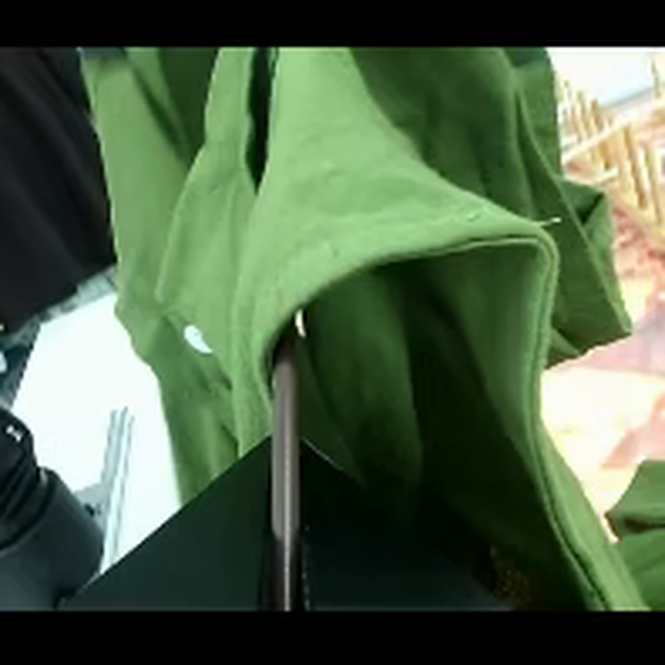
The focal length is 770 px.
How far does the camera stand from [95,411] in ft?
2.907

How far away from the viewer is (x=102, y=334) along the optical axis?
105.7 centimetres

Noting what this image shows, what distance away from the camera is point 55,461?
827 mm

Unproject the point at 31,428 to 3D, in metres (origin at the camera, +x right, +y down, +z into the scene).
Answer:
(-0.364, 0.116, 0.908)

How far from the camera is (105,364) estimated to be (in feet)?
3.200

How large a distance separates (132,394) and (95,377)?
0.097 m

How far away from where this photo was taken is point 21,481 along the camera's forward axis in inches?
23.20

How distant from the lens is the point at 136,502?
0.711 metres

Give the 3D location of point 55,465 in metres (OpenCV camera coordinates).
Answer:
(-0.303, 0.145, 0.819)

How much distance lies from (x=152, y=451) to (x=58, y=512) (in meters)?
0.160

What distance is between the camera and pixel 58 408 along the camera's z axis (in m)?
0.928

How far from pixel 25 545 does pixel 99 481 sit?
0.167 meters

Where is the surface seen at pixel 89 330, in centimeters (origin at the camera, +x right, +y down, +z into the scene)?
(-34.9, -0.3, 108.4)

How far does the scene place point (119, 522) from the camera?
693 millimetres

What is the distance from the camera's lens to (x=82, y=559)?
634 millimetres
